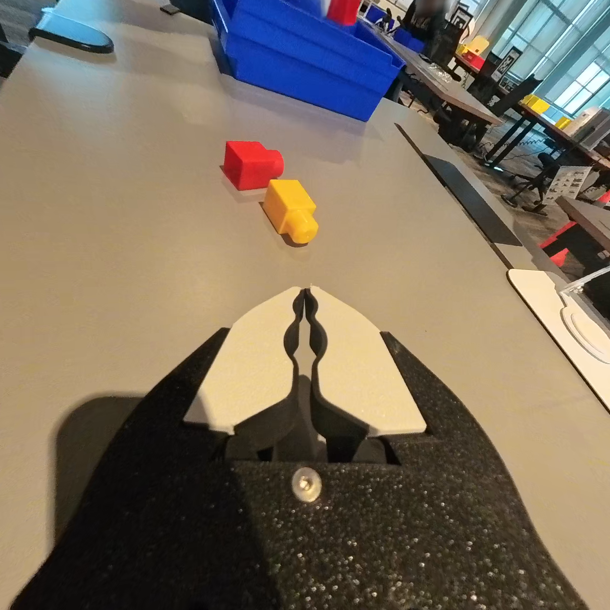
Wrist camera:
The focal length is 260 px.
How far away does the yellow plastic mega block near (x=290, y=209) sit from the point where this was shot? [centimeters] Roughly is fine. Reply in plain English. Relative to the camera, the yellow plastic mega block near (x=290, y=209) sits at a depth of 22 centimetres.
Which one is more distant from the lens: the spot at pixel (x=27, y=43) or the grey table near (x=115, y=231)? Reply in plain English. Of the spot at pixel (x=27, y=43) and the grey table near (x=115, y=231), the one with the larger depth is the spot at pixel (x=27, y=43).
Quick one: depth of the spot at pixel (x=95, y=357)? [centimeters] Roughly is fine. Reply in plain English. The spot at pixel (x=95, y=357) lies at roughly 14 centimetres from the camera.
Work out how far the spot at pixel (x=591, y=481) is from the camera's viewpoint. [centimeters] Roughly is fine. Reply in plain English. The range from the camera to the spot at pixel (x=591, y=481) is 22 centimetres.
